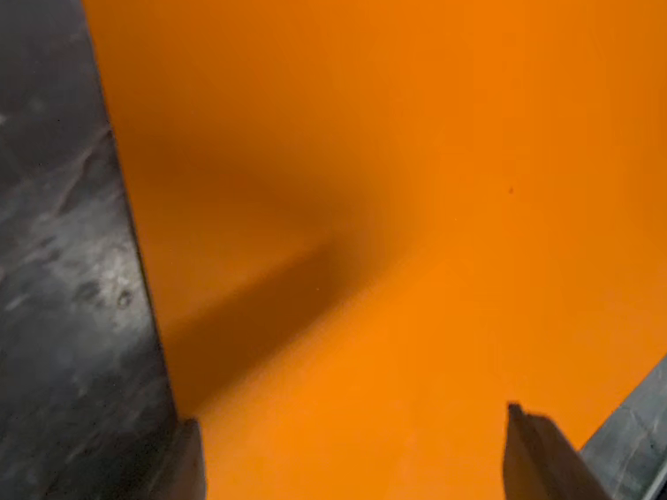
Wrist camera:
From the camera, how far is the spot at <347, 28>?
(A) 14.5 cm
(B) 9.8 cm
(B)
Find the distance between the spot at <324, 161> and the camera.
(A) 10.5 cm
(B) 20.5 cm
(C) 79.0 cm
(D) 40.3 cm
(A)
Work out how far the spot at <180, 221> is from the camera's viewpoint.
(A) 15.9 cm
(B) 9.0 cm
(B)
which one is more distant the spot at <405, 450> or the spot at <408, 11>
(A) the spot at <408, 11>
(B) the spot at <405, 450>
(B)
